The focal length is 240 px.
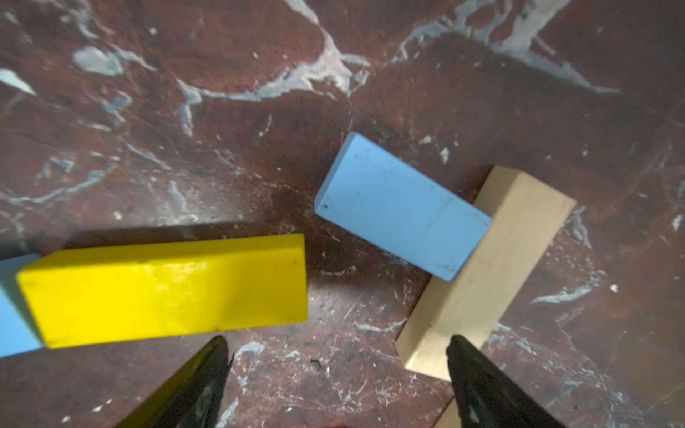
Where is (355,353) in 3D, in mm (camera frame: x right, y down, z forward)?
(9, 67, 121)

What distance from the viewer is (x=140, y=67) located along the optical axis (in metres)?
0.077

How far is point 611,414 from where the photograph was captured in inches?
6.31

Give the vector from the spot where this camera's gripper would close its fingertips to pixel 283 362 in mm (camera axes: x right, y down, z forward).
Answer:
(-27, 19, 22)

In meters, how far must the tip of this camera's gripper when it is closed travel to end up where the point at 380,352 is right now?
0.039

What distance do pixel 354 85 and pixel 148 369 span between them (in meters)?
0.145

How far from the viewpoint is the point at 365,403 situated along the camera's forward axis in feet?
0.432

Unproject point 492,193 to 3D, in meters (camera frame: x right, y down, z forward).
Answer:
(0.061, -0.006, 0.094)

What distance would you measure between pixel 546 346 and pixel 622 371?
0.211ft

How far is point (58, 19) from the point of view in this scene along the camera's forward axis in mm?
71

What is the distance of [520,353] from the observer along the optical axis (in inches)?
5.27

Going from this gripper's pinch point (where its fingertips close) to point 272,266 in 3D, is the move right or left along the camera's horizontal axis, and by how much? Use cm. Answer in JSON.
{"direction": "left", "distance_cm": 2.3}

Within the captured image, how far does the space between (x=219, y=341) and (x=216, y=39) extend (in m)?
0.098

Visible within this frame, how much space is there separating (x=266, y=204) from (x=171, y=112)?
0.139 feet

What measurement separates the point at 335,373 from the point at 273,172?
0.326 ft

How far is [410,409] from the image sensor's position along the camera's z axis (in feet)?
0.450

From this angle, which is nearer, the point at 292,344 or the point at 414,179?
the point at 414,179

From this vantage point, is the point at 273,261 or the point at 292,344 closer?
the point at 273,261

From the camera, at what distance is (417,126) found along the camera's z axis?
0.092 metres

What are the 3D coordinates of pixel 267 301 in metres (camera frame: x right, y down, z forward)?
(-0.025, 0.031, 0.088)

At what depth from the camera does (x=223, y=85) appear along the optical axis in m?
0.081

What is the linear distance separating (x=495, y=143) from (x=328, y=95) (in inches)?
2.72

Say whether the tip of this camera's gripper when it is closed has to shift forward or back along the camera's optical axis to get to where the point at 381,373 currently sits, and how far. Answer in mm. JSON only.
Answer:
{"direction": "forward", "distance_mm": 32}

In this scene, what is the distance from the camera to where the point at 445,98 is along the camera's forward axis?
0.090 m
